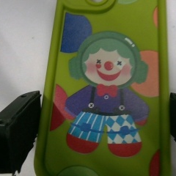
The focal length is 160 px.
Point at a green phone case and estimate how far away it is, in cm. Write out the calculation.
Position in the image: (109, 91)
Edges: (44, 88), (168, 88)
Apparent size = 168 - 44 = 124 px
Real size ~ 6.9 cm
Distance from the camera = focal length * real size / apparent size = 160 * 6.9 / 124 = 8.9 cm
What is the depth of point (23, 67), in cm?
11.2
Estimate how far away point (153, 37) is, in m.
0.104
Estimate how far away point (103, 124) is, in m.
0.089
